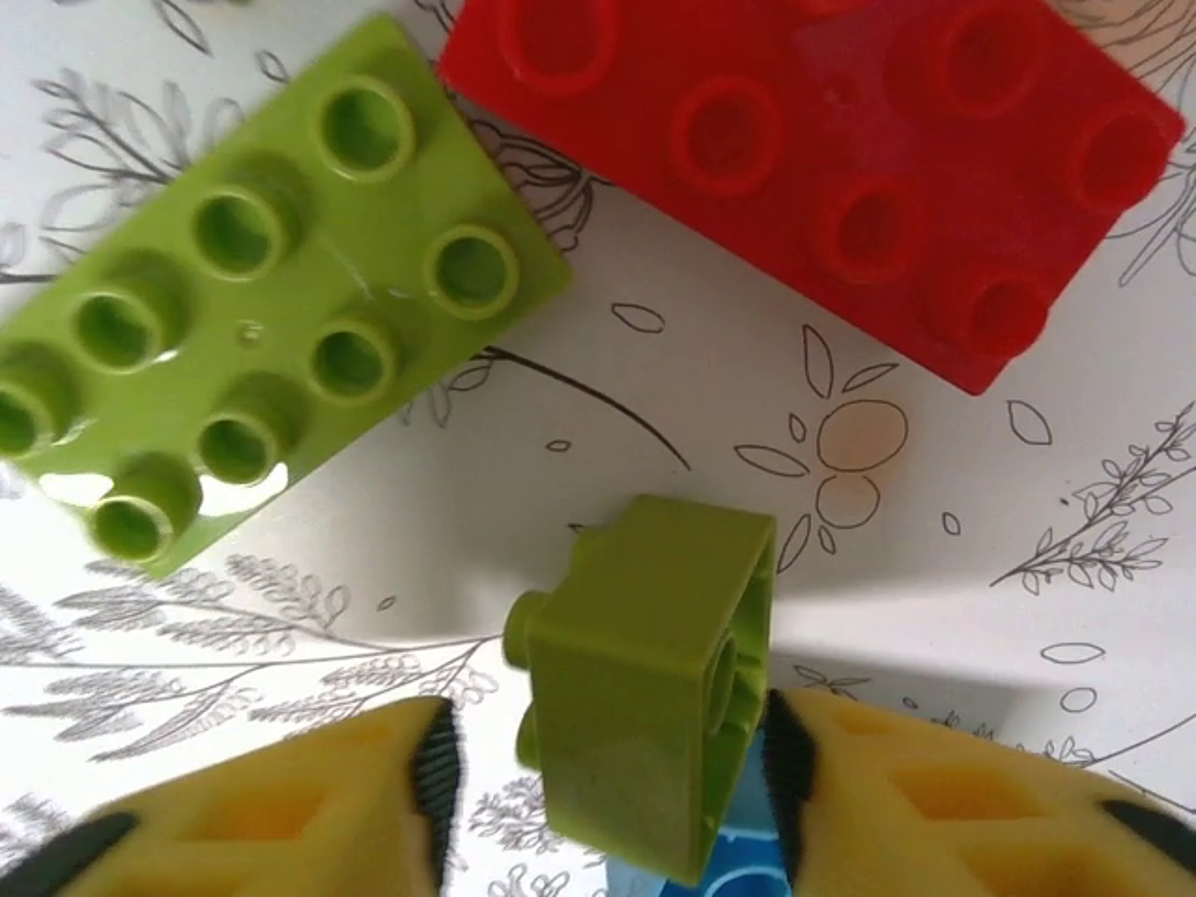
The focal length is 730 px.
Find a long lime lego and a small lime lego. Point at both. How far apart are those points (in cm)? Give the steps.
Long lime lego: at (243, 309), depth ~ 7.5 cm
Small lime lego: at (654, 683), depth ~ 7.0 cm
Gap in the image plane ~ 5.6 cm
Depth gap = 7.5 - 7.0 = 0.5 cm
Straight-line distance = sqrt(gap in the image plane**2 + depth gap**2) = sqrt(5.6**2 + 0.5**2) = 5.6 cm
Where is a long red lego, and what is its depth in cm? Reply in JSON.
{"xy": [823, 169], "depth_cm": 6.7}
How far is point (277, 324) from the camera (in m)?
0.08
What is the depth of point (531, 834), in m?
0.12
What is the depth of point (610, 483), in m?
0.10
